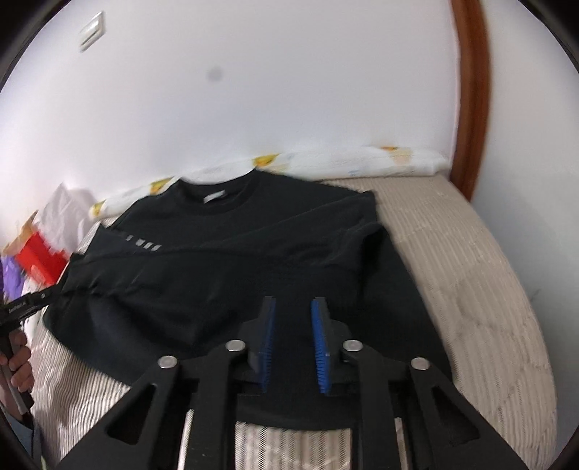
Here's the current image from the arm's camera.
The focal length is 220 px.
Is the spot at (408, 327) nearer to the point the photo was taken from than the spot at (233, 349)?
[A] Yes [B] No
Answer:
B
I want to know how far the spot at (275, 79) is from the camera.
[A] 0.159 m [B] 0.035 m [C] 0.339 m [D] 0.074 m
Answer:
C
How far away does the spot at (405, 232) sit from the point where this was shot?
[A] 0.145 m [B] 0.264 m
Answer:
B
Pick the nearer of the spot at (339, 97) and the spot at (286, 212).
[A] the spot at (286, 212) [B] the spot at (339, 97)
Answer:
A
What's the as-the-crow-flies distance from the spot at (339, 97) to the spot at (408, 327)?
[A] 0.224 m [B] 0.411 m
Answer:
B
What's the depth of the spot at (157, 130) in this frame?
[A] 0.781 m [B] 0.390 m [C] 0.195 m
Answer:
B
